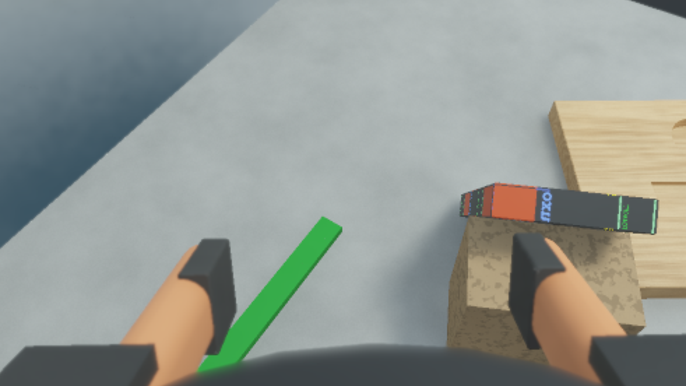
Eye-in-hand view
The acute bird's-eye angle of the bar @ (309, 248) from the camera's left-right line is 56°.
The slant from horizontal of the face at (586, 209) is 32°.
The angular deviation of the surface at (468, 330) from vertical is 0°.
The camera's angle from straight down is 34°.
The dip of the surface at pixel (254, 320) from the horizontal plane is 0°.
